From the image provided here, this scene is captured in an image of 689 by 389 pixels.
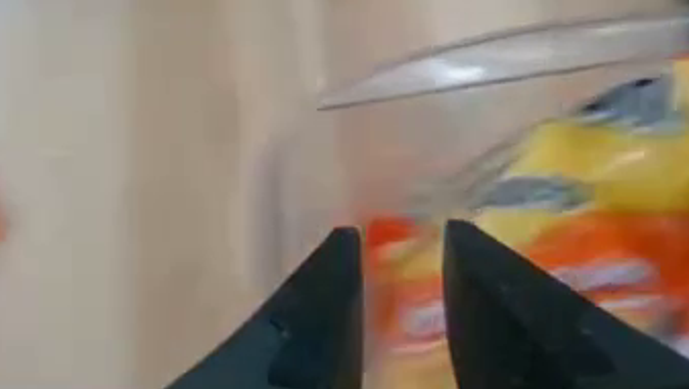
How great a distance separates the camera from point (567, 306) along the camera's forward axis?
0.08 meters

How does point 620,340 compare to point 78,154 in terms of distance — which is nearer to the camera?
point 620,340

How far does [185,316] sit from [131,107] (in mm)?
104

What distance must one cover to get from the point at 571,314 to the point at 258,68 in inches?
9.63

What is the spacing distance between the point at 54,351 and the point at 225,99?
0.13 m

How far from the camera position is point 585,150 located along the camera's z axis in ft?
0.57

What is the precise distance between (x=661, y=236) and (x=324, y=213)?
13.9 centimetres

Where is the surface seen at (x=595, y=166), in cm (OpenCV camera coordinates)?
(6.5, -0.7, 17.3)

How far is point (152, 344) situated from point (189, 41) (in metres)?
0.14

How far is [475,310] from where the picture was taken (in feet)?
0.29

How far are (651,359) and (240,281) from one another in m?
0.22

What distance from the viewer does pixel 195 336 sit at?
0.28m

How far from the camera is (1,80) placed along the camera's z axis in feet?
1.10

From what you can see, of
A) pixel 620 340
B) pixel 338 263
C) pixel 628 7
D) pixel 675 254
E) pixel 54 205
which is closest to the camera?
pixel 620 340

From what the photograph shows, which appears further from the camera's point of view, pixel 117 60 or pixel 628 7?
pixel 117 60

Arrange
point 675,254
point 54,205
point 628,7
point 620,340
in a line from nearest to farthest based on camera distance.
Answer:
point 620,340 < point 675,254 < point 628,7 < point 54,205

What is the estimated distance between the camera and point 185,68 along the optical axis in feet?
1.02

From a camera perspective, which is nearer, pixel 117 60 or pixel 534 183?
pixel 534 183

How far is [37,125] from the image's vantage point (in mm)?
323

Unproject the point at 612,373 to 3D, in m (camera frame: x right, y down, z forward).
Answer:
(0.025, 0.017, 0.063)

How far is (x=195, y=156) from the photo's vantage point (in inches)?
11.66

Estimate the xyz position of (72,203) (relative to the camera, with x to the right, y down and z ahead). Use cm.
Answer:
(-12.7, 0.4, 30.6)

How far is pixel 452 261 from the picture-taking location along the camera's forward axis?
9.7 cm
